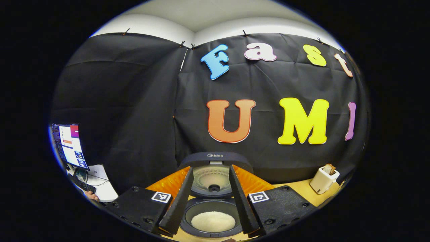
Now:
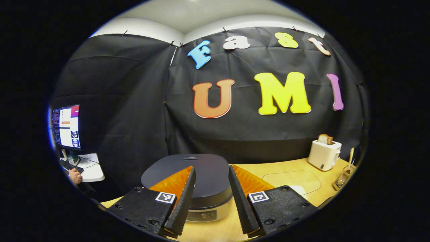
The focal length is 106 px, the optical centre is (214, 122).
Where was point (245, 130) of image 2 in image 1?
[260, 158]
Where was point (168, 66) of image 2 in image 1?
[178, 72]
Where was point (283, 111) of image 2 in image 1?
[301, 141]
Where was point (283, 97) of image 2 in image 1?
[304, 128]
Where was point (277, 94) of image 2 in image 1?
[299, 124]
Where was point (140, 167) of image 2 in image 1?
[149, 181]
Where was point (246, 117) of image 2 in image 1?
[263, 145]
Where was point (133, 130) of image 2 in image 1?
[140, 147]
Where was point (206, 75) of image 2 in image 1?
[223, 89]
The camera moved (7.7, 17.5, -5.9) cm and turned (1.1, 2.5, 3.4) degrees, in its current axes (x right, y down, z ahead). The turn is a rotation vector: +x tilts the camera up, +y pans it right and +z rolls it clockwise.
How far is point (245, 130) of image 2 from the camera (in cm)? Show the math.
In image 1: (260, 158)
Lens distortion: too large to triangulate
Depth: about 60.6 cm
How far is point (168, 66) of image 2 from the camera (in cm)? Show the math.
In image 1: (178, 72)
Lens distortion: too large to triangulate
Depth: about 86.9 cm
